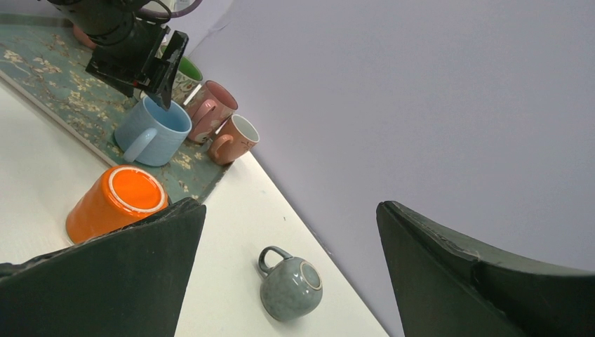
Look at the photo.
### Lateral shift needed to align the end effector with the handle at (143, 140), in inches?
left: 9.1

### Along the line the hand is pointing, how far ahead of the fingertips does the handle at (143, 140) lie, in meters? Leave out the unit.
0.245

